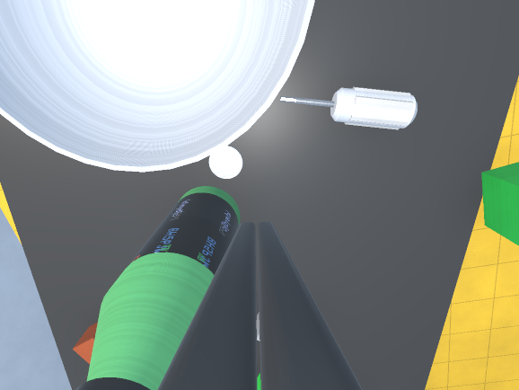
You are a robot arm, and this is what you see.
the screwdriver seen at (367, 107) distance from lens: 171 mm
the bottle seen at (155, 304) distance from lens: 100 mm
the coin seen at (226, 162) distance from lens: 203 mm
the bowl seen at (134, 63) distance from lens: 180 mm
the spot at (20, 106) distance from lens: 154 mm
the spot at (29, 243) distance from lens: 232 mm
